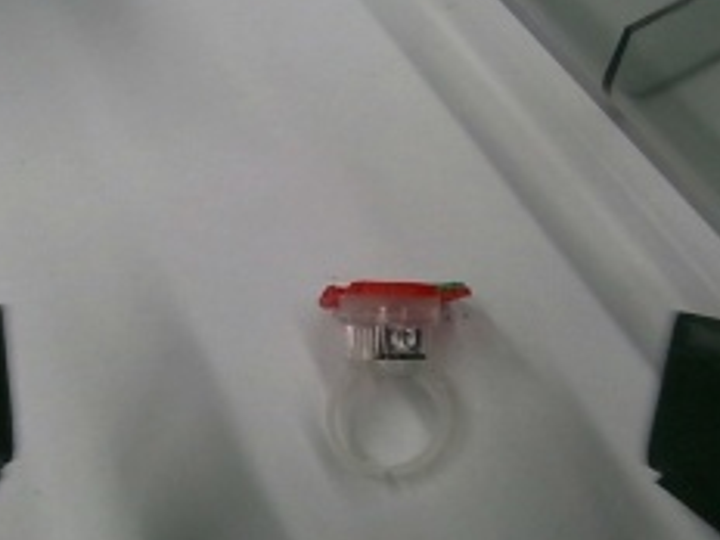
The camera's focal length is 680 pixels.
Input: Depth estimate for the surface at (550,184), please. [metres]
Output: 0.135 m
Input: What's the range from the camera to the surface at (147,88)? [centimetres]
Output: 15.1 cm
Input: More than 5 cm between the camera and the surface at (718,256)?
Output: yes
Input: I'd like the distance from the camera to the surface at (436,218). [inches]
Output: 5.2 in
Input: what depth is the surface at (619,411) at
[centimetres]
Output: 11.7 cm
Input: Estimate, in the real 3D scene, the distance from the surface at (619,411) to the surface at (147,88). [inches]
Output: 4.6 in
